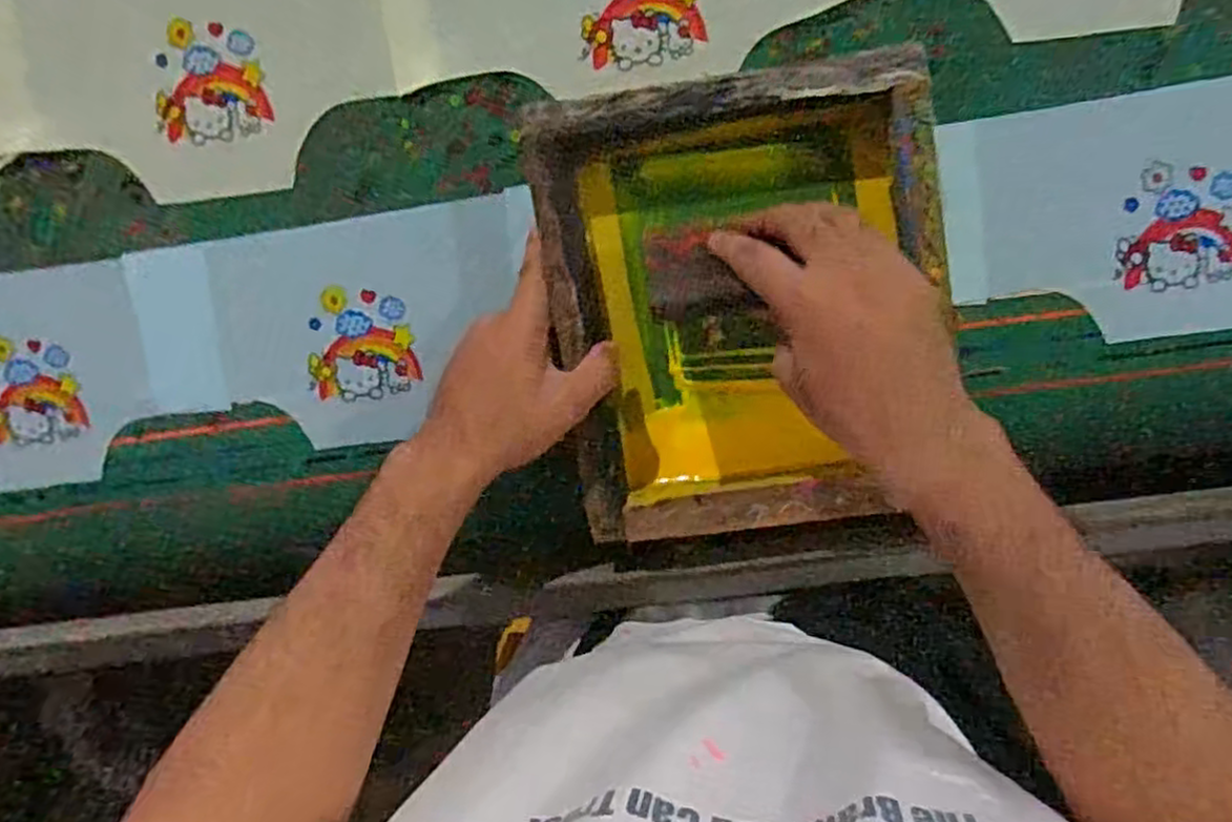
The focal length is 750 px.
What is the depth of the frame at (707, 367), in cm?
47.7
